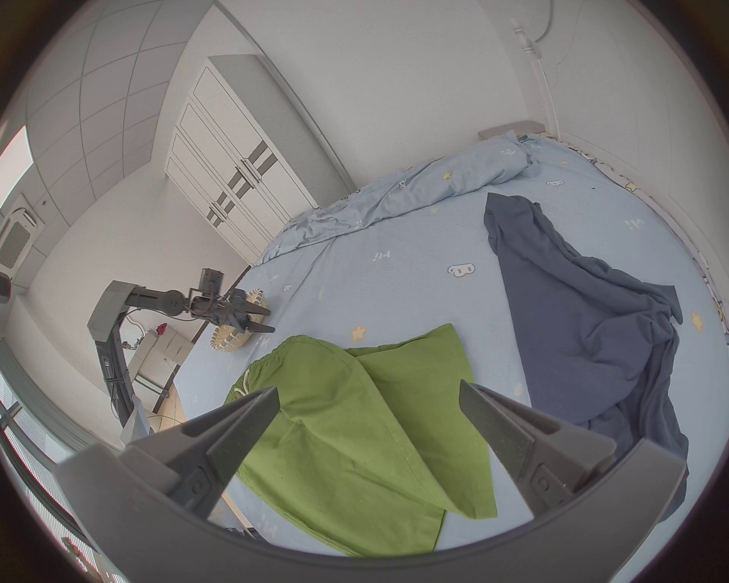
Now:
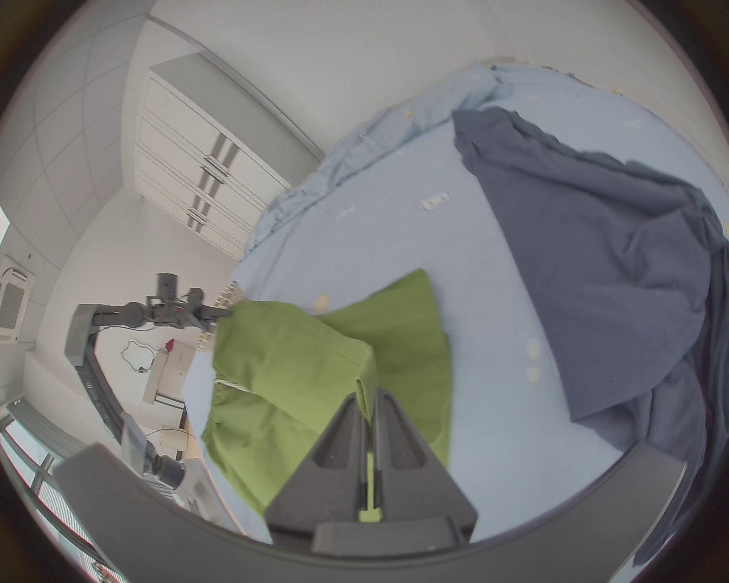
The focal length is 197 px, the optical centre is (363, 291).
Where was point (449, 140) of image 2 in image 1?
[480, 215]
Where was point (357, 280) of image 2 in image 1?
[394, 321]
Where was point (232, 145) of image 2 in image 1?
[272, 155]
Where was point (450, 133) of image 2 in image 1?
[481, 209]
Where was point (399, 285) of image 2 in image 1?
[432, 334]
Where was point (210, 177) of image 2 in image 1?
[241, 178]
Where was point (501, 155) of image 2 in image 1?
[520, 245]
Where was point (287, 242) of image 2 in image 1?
[317, 266]
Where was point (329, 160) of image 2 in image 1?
[365, 196]
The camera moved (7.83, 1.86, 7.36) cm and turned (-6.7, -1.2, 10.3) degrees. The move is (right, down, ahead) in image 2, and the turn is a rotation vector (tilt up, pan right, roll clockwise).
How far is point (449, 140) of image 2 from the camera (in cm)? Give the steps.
In image 1: (480, 215)
Lens distortion: too large to triangulate
Depth ≈ 33.4 cm
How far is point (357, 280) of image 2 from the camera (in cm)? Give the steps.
In image 1: (394, 321)
Lens distortion: small
Corrected for the turn = (394, 321) rotated by (6.7, 1.2, -10.3) degrees = (401, 292)
Parallax in x = 401 - 357 = 44 px
Pixels from centre = 401 - 363 = 38 px
Depth = (focal length · move right - pixels from centre · move ahead) / parallax = (197 · 7.83 - 38 · 7.36) / 44 = (1542.51 - 279.68) / 44 = 1262.83 / 44 = 28.7 cm
